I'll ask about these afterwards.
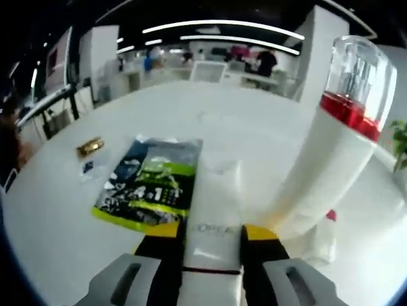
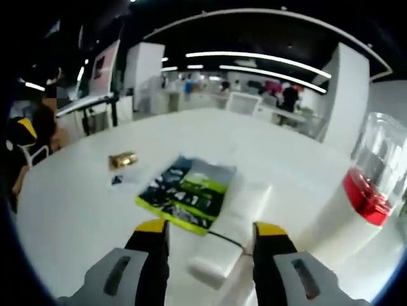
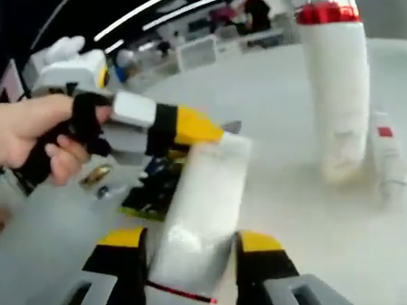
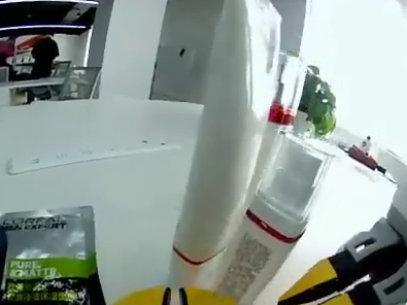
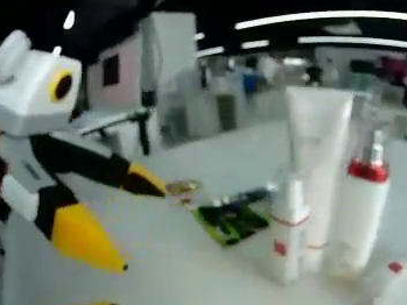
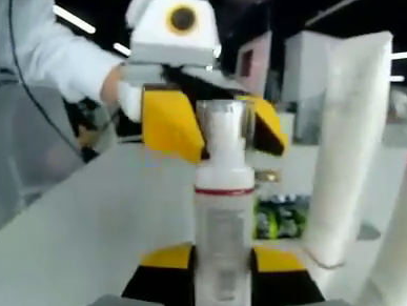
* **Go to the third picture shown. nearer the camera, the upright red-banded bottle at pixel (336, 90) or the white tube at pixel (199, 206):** The upright red-banded bottle
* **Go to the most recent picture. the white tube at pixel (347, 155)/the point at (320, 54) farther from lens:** The point at (320, 54)
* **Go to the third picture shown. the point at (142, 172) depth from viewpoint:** 24.8 centimeters
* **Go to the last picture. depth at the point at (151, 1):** 15.6 centimeters
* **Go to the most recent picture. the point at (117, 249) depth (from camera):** 19.1 centimeters
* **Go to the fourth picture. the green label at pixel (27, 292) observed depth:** 8.2 centimeters
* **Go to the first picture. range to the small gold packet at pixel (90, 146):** 22.0 centimeters
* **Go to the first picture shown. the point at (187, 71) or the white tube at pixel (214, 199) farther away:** The point at (187, 71)
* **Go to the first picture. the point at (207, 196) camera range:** 12.3 centimeters
